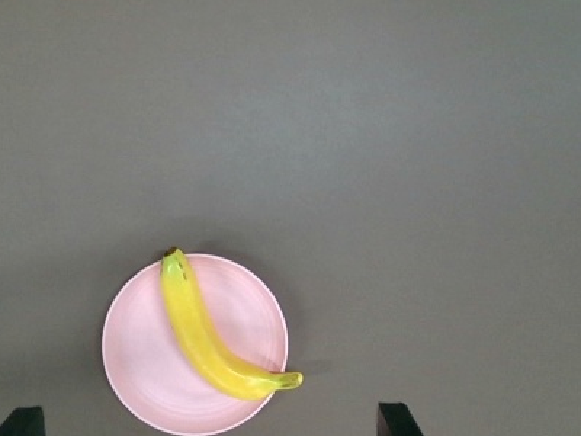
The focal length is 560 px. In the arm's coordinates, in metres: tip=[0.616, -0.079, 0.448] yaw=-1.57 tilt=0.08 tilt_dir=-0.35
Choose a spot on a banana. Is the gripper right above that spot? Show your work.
Banana: at (212, 348)
Where the gripper would land: (224, 248)
Error right in the image: about -0.013 m
Error up in the image: about -0.099 m
Image right, in the arm's axes = (cos(yaw), sin(yaw)) = (cos(-1.57), sin(-1.57)) = (0.001, -1.000)
Image up, in the arm's axes = (-sin(yaw), cos(yaw)) = (1.000, 0.001)
Move = error right * image right + error up * image up = -0.013 * (0.001, -1.000) + (-0.099) * (1.000, 0.001) = (-0.099, 0.013) m
New position = tip + move = (0.616, -0.079) + (-0.099, 0.013) = (0.517, -0.066) m
Distance to move = sqrt((-0.099)^2 + 0.013^2) = 0.100 m
Lined up (within 0.02 m)? 0.100 >= 0.02, so no
